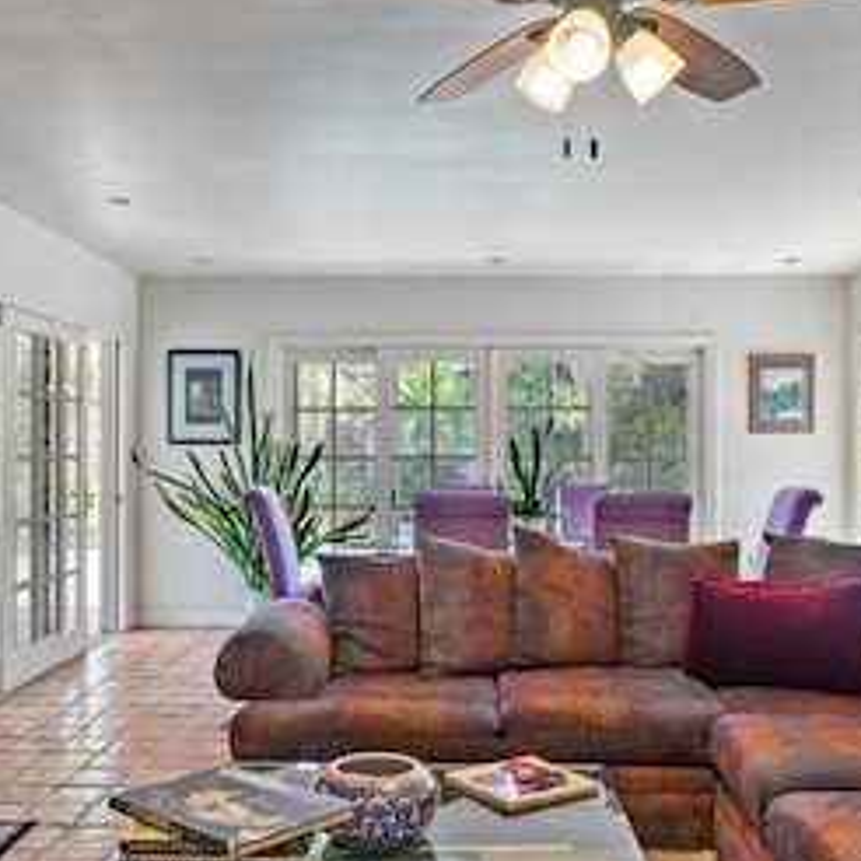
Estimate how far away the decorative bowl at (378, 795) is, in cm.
228.5
